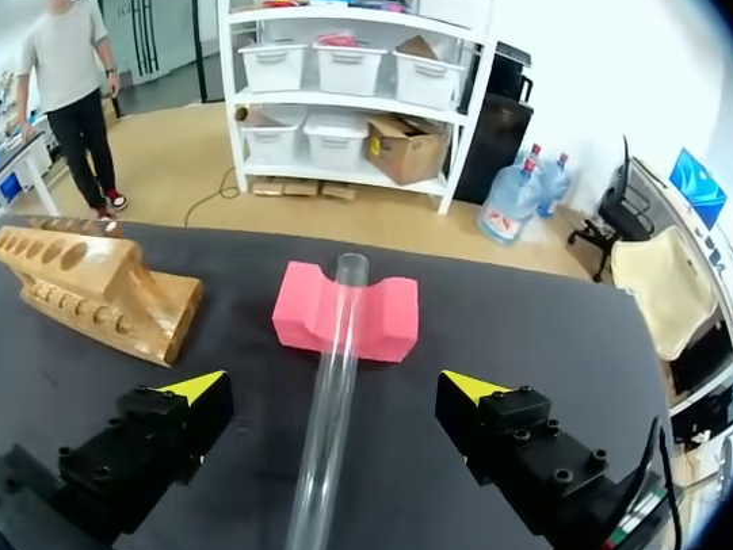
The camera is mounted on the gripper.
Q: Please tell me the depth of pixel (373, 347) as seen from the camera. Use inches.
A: Approximately 6.5 inches
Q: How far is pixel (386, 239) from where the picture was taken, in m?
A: Approximately 1.356 metres
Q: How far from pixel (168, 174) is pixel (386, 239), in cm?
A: Approximately 158.2 centimetres
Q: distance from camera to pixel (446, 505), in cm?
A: Approximately 12.3 centimetres
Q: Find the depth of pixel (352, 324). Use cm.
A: Approximately 16.5 centimetres
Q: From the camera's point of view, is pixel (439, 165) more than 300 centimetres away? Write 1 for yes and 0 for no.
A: 0
